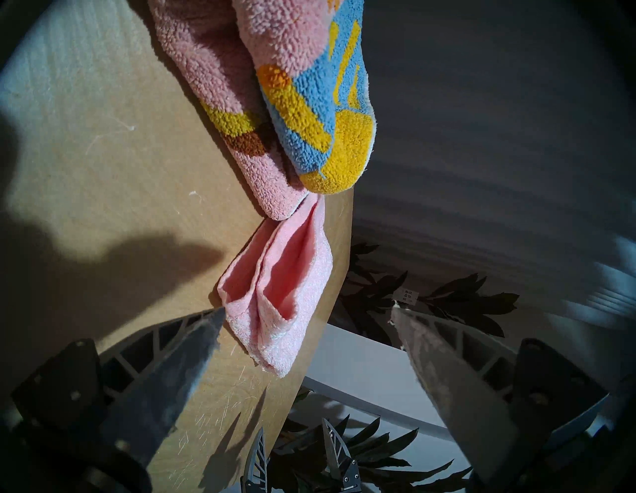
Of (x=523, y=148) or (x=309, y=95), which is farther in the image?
(x=523, y=148)

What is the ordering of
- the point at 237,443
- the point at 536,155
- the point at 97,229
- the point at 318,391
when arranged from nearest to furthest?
the point at 97,229
the point at 237,443
the point at 536,155
the point at 318,391

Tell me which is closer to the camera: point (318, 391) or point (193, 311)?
point (193, 311)

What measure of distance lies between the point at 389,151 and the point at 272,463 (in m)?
1.295

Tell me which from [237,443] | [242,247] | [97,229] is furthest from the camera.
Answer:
[237,443]

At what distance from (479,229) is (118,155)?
4.254 feet

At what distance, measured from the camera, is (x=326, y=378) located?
0.796 metres

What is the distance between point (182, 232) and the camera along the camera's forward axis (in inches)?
5.33

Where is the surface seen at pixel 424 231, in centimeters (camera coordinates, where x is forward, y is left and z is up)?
(119.8, -56.3, 6.9)

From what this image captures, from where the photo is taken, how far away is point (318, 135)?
12.5 cm

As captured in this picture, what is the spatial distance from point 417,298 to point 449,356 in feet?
4.190

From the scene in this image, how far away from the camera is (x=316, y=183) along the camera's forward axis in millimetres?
166

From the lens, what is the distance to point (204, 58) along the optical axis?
0.090m

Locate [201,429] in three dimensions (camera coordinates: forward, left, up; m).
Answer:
(0.205, 0.108, -0.179)

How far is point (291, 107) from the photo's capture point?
10.6 cm

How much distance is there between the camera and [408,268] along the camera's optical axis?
4.798 feet

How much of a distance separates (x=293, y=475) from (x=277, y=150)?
3.514 feet

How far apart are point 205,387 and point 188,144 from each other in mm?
196

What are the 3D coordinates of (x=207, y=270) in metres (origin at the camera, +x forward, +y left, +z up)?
(0.164, 0.073, -0.018)

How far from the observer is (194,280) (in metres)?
0.155

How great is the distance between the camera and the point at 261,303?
175 mm

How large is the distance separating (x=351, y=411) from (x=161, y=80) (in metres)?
1.459

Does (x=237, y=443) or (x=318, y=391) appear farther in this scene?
(x=318, y=391)
